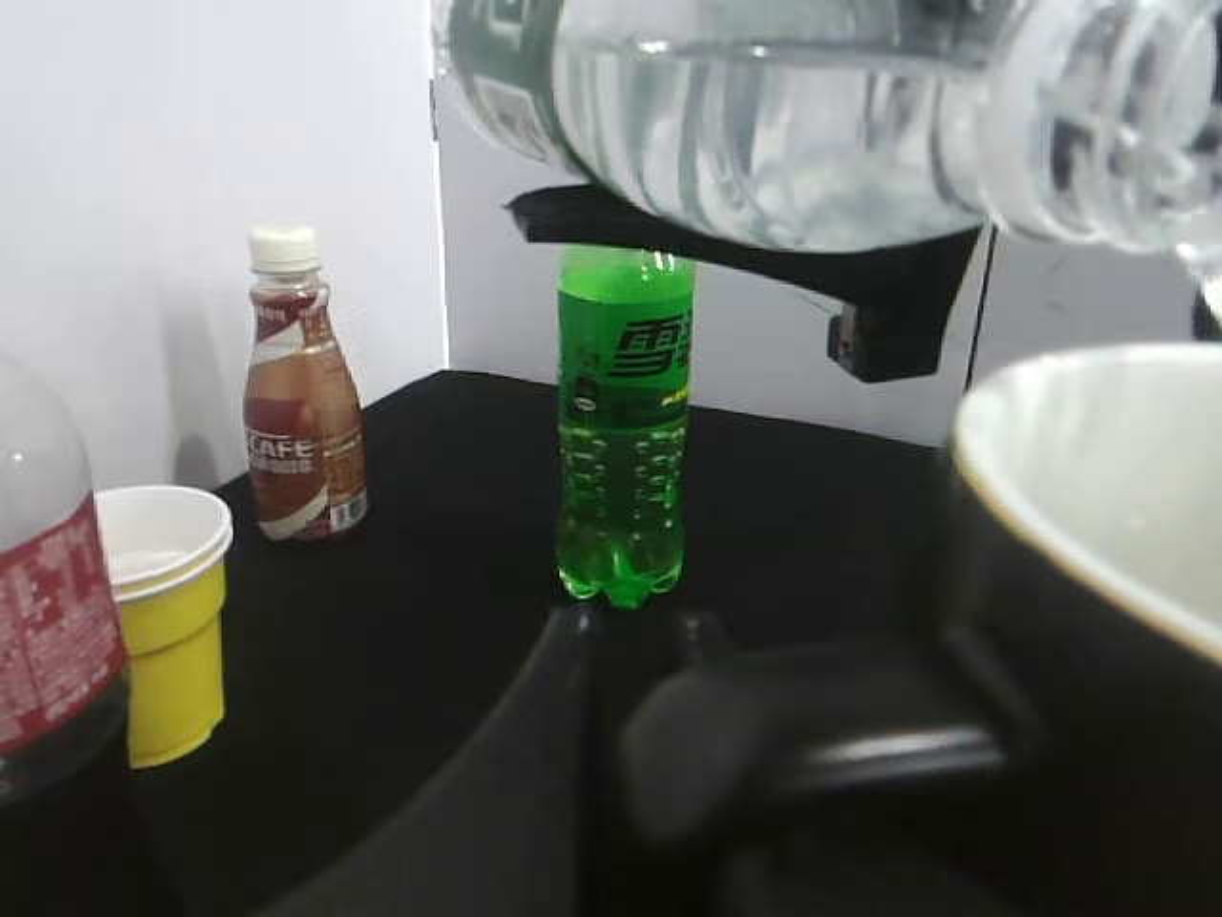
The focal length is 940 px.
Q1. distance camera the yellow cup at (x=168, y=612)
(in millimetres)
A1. I'd say 325 mm.

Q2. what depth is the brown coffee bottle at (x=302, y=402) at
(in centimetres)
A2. 48.1 cm, roughly.

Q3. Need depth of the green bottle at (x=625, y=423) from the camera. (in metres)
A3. I'd say 0.419 m.

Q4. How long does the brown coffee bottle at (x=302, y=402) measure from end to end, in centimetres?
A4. 16.0 cm, roughly.

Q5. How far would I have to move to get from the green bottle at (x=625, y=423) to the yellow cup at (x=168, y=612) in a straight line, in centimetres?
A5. Around 19.5 cm.

